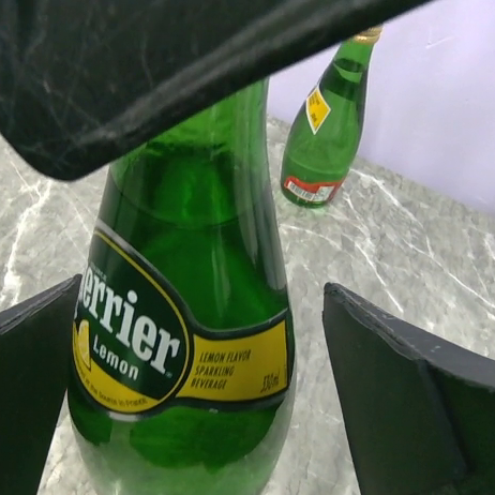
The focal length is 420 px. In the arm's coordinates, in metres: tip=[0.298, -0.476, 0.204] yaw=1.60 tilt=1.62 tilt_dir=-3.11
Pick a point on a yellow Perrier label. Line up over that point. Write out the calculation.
Yellow Perrier label: pixel (147, 358)
Where the gripper would land: (179, 447)
Error right in the picture: about -0.013 m
Error up in the picture: about -0.049 m, ignoring height (the point only appears above the landing spot because of the viewpoint)
Picture right, in the arm's axes = (cos(yaw), sin(yaw)) = (cos(1.60), sin(1.60)) = (-0.029, 1.000)
Picture up, in the arm's axes = (-sin(yaw), cos(yaw)) = (-1.000, -0.029)
Move = error right * picture right + error up * picture up = -0.013 * (-0.029, 1.000) + (-0.049) * (-1.000, -0.029) = (0.049, -0.012) m
New position = tip + move = (0.298, -0.476) + (0.049, -0.012) = (0.347, -0.488) m
Distance to move = sqrt(0.049^2 + (-0.012)^2) = 0.050 m
Lined up to begin with (within 0.02 m)? 0.050 >= 0.02, so no
